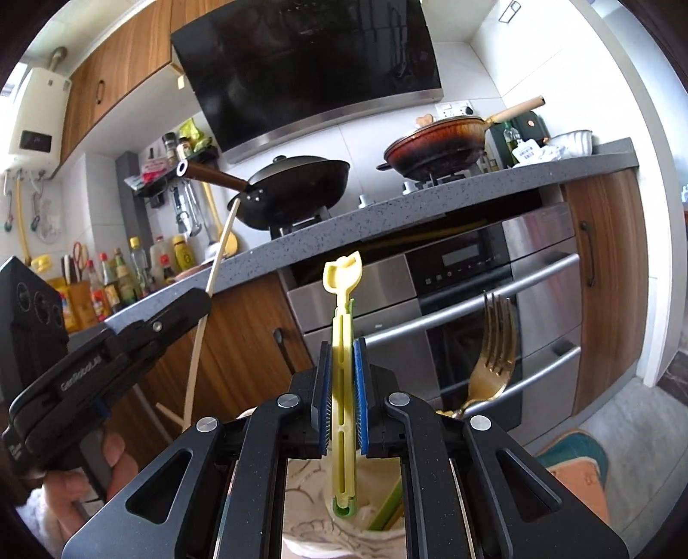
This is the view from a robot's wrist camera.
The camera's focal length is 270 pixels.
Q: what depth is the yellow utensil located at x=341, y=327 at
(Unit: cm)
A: approx. 12.9 cm
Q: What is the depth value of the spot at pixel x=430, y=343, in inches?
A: approx. 17.2 in
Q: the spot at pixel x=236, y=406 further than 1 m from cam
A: no
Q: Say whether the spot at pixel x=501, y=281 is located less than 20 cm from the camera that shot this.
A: no
